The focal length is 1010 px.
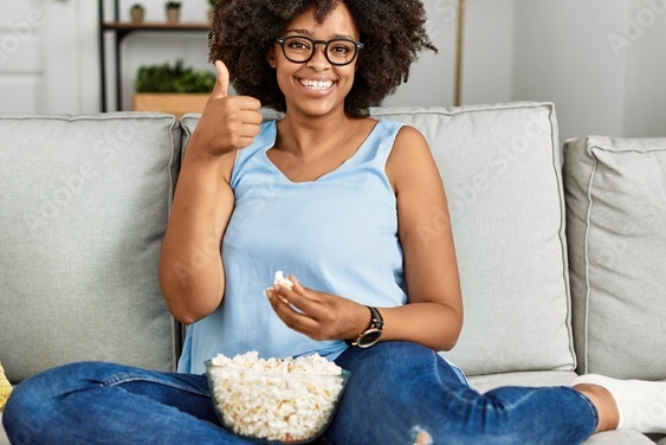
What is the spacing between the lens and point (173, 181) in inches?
67.1

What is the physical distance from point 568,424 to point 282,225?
491 millimetres

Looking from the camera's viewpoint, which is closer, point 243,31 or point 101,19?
point 243,31

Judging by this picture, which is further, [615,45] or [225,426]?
[615,45]

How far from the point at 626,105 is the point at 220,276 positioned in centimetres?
178

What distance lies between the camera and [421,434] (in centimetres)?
120

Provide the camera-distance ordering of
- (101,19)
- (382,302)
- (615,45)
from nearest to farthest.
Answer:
(382,302) → (615,45) → (101,19)

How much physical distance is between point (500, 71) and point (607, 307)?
8.34ft

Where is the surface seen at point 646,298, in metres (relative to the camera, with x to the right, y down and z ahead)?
(0.53, 0.13, 1.69)

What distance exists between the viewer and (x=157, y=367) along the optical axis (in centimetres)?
164

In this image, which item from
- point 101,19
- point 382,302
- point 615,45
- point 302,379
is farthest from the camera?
point 101,19

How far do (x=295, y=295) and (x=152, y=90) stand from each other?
2.58 meters

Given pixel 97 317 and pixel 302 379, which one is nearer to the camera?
pixel 302 379

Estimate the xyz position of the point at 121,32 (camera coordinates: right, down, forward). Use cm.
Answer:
(-81, -73, 389)

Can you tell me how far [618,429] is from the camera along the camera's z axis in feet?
4.72

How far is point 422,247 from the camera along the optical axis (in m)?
1.50

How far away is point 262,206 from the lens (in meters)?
1.51

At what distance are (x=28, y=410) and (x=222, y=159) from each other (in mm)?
490

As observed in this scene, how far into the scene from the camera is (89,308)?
5.31 feet

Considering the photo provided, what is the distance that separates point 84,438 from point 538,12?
112 inches

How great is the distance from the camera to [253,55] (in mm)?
1632

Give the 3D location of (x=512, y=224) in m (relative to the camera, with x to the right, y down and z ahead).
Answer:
(0.30, 0.00, 1.68)

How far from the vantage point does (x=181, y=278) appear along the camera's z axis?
147cm
